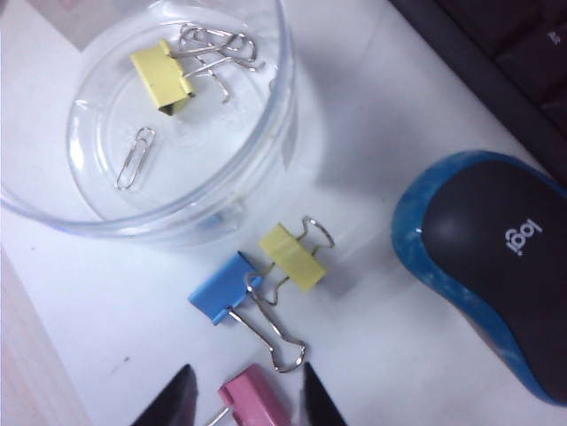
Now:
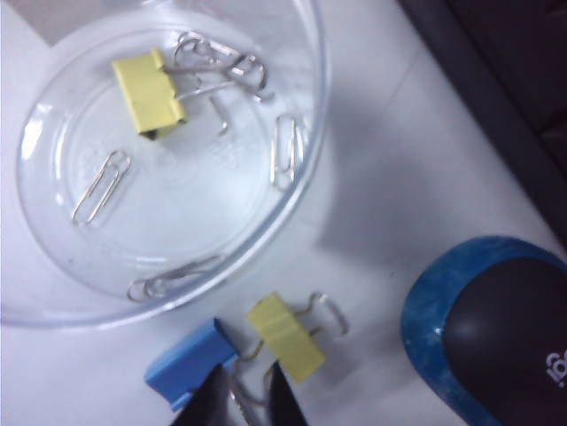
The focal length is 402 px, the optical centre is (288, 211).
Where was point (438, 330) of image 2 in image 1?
[418, 230]
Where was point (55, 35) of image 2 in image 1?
[83, 43]
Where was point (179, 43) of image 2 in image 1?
[181, 33]
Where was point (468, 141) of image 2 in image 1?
[437, 78]
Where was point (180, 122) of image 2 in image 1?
[189, 95]
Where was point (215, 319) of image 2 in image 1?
[239, 252]
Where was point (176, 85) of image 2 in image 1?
[183, 66]
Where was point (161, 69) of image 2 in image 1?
[169, 55]
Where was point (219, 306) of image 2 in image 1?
[242, 241]
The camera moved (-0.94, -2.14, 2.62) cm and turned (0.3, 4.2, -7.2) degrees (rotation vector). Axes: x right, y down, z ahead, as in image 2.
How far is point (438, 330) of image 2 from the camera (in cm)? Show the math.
Same point in image 1: (418, 230)
Lens distortion: small
With the camera's turn undone = (418, 230) rotated by (-0.3, -4.2, 7.2) degrees = (383, 246)
Shift in y = 246 - 330 = -84 px
Pixels from centre = 246 - 211 = 35 px
Depth = (focal length * move down - pixels from centre * move ahead) / shift = (402 * (-2.14) - 35 * 2.62) / (-84) = (-860.28 - 91.7) / (-84) = -951.98 / (-84) = 11.3 cm
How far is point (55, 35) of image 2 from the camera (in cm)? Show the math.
Same point in image 1: (83, 43)
Lens distortion: small
With the camera's turn undone = (83, 43) rotated by (-0.3, -4.2, 7.2) degrees = (69, 12)
Shift in y = 12 - 35 = -23 px
Pixels from centre = 12 - 211 = -199 px
Depth = (focal length * move down - pixels from centre * move ahead) / shift = (402 * (-2.14) - (-199) * 2.62) / (-23) = (-860.28 - (-521.38)) / (-23) = -338.9 / (-23) = 14.7 cm
